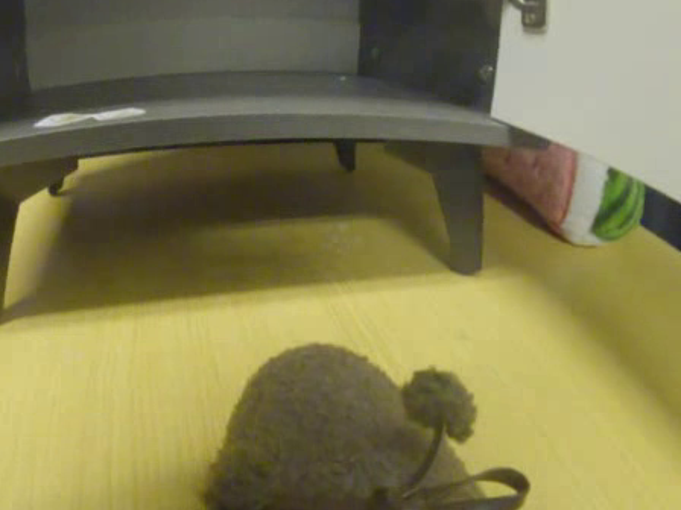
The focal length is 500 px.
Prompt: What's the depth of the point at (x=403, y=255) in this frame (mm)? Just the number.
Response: 391

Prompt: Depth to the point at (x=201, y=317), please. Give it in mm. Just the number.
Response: 290

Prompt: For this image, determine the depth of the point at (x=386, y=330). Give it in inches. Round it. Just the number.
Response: 12

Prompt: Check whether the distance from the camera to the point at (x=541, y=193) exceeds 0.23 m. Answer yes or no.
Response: Yes.

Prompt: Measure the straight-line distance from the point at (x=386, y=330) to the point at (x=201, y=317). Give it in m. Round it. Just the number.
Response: 0.11

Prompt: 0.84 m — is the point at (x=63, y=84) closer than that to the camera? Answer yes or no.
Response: Yes.

